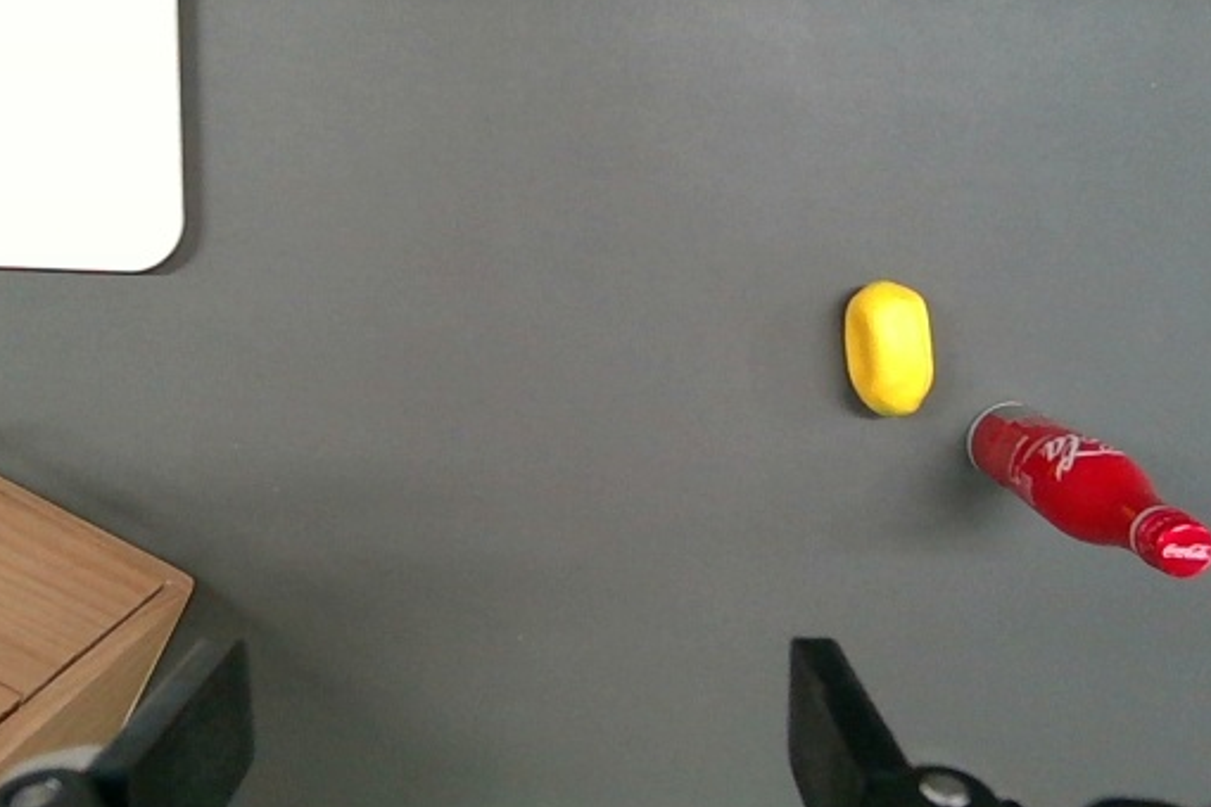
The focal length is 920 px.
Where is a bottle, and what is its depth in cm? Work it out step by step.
Pixel: (1081, 483)
Endpoints: (1071, 535), (1114, 448)
Span in the image = √((1114 − 1071)² + (535 − 448)²) = 97 px
True span ≈ 5.0 cm
Distance = focal length × true span ÷ span in the image = 920 × 5.0 ÷ 97 = 47.4 cm
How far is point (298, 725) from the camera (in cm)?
61.7
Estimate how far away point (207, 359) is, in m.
0.58
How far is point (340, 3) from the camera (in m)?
0.54
